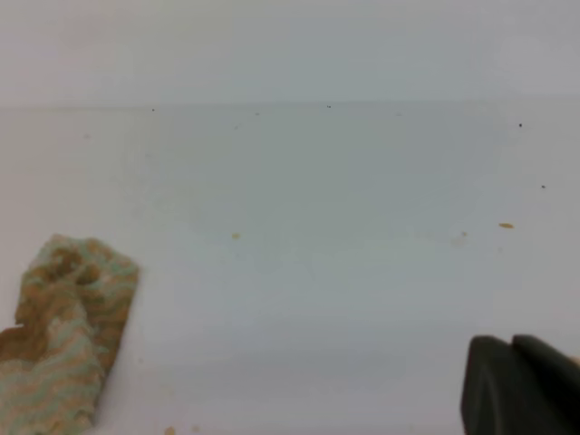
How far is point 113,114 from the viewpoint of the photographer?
555 millimetres

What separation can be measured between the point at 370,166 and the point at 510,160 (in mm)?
116

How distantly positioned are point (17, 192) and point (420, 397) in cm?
34.5

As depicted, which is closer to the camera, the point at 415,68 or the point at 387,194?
the point at 387,194

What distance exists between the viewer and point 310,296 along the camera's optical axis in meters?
0.361

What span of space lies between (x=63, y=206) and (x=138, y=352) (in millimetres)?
165

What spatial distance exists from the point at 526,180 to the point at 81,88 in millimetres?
427

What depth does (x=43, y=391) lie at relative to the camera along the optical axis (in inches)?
11.48

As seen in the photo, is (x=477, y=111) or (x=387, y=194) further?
(x=477, y=111)

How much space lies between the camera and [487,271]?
37.1cm

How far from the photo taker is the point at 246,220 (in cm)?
42.1

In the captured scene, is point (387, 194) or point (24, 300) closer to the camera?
point (24, 300)

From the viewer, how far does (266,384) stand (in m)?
0.313

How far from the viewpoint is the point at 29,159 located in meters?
0.489

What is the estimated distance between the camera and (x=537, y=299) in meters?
0.352

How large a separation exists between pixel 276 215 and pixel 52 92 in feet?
0.971

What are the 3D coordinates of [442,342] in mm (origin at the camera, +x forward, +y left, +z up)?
(332, -97, -65)

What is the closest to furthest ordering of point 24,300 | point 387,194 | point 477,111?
point 24,300
point 387,194
point 477,111

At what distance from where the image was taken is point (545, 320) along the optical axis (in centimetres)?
33.9

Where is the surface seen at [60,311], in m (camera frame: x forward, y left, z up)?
(0.327, 0.130, -0.046)

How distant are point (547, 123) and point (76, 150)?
42.6 cm

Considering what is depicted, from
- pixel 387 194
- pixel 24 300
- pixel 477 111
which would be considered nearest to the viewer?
pixel 24 300

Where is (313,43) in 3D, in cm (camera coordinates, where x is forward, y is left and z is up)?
(52.6, -3.1, 18.1)
